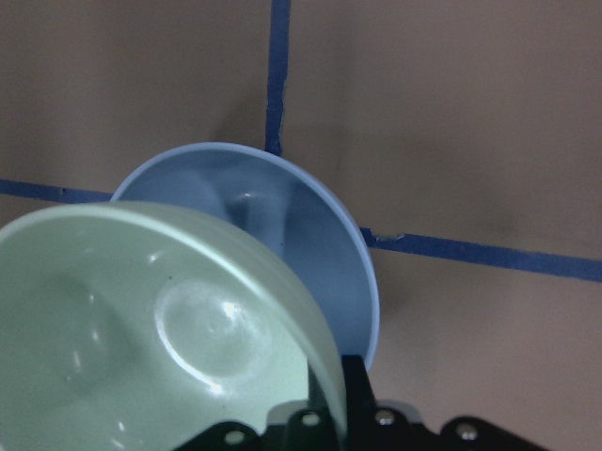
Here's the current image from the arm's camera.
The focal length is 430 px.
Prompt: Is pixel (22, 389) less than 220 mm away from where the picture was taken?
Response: yep

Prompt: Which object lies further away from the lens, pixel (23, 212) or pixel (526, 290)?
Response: pixel (23, 212)

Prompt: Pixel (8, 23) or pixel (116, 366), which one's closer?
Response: pixel (116, 366)

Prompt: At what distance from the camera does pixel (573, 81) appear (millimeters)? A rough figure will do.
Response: 179

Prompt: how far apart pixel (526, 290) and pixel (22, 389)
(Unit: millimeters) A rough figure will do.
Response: 212

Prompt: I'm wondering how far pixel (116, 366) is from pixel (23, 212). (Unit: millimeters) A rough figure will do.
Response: 165

